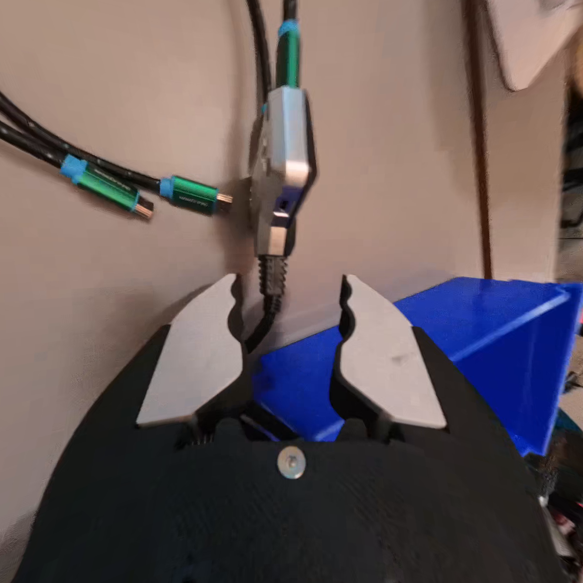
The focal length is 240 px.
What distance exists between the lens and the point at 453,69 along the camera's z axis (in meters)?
0.23

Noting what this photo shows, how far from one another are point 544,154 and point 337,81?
1.050 feet

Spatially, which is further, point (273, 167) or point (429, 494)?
point (273, 167)

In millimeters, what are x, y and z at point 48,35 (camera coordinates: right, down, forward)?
(-120, -127, 121)

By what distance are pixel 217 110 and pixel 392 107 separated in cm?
14.9

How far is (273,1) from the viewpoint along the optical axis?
156 mm

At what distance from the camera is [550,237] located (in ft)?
1.22

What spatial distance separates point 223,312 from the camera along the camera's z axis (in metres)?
0.10

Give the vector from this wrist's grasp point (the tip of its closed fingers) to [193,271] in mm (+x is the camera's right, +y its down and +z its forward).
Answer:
(-70, -7, 31)

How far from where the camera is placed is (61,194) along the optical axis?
137mm

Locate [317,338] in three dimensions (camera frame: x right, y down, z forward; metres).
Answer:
(0.023, 0.042, 0.219)

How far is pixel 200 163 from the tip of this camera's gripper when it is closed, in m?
0.10

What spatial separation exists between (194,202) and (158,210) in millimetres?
25

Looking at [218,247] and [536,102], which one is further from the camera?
[536,102]

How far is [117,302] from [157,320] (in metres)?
0.03

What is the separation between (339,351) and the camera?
80 millimetres

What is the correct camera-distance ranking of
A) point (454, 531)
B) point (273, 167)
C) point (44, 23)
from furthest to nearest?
point (44, 23) > point (273, 167) > point (454, 531)

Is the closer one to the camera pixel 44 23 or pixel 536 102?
pixel 44 23

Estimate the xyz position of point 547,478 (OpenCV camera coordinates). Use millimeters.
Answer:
(471, 344, 450)

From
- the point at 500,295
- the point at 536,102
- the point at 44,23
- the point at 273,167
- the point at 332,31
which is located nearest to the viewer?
the point at 273,167

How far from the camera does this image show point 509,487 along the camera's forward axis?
0.05 meters

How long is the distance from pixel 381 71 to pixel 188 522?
28.3 cm

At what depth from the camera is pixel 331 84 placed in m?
0.18

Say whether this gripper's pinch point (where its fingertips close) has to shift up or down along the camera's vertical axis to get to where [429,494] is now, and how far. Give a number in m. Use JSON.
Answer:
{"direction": "down", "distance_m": 0.046}

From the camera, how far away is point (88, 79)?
0.13 m

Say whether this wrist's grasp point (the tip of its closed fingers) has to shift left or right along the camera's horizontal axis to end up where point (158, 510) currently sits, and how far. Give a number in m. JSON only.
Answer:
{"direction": "left", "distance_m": 0.024}

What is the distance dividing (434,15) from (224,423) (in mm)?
330
